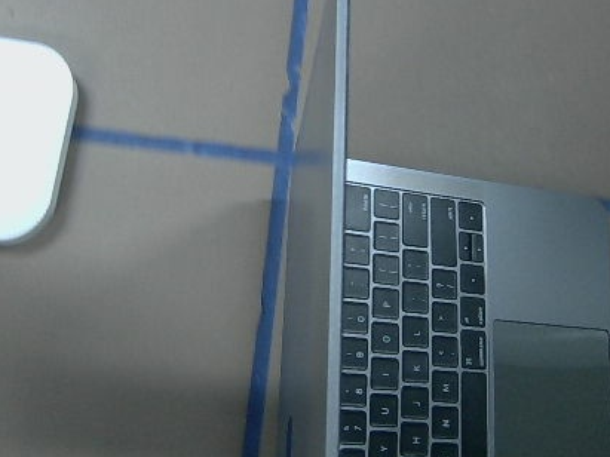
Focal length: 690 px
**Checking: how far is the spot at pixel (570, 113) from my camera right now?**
Around 47.0 centimeters.

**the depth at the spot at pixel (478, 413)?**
Around 41.0 centimeters.

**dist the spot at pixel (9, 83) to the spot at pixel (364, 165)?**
Around 22.3 centimeters.

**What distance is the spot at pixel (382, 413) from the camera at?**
Around 40.1 centimeters.

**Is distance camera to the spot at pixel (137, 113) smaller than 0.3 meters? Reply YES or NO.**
NO.

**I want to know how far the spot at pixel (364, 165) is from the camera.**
Around 43.6 centimeters.

